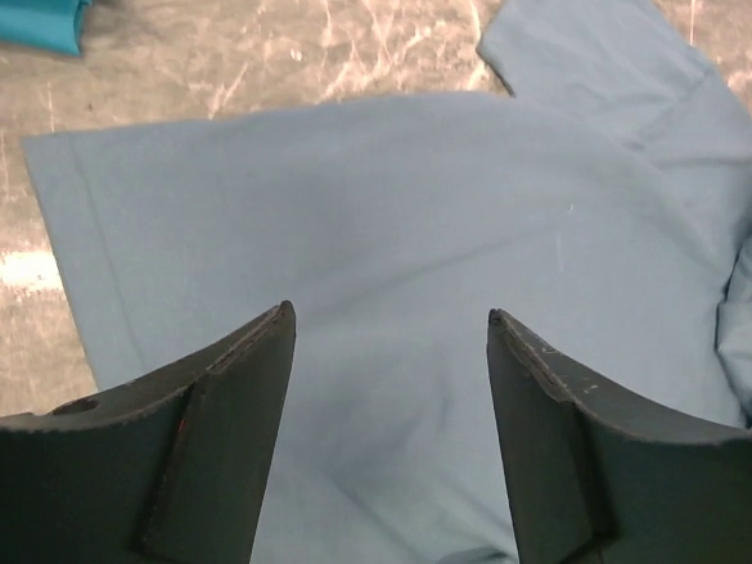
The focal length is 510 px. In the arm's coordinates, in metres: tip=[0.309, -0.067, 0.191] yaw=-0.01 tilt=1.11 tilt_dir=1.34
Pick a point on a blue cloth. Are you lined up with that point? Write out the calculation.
Blue cloth: at (41, 14)
Going straight down, the gripper lands at: (284, 332)
Error right in the picture ≈ -0.141 m
Error up in the picture ≈ 0.161 m
Picture right, in the arm's axes = (cos(yaw), sin(yaw)) = (cos(-0.01), sin(-0.01)) = (1.000, -0.010)
Picture up, in the arm's axes = (-sin(yaw), cos(yaw)) = (0.010, 1.000)
Move = error right × picture right + error up × picture up = -0.141 × (1.000, -0.010) + 0.161 × (0.010, 1.000) = (-0.139, 0.162) m
Goal = tip + move = (0.309, -0.067) + (-0.139, 0.162) = (0.170, 0.095) m
Distance to move = √((-0.139)² + 0.162²) = 0.213 m
Lined up (within 0.02 m)? 0.213 ≥ 0.02, so no
